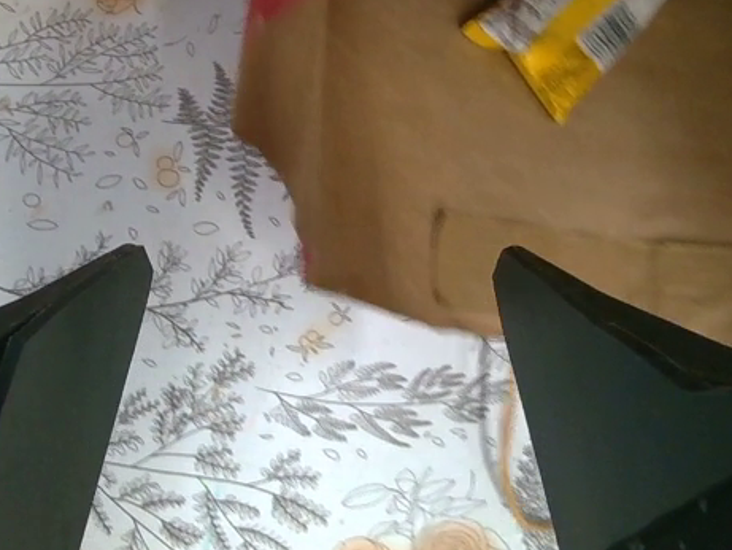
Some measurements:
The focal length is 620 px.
If the yellow packet at (566,26) were slid straight up to the top edge of the photo, would it still be in the right half?
Answer:
yes
If this photo were flipped horizontally, which side would the yellow packet at (566,26) be on, left or right?
Answer:
left
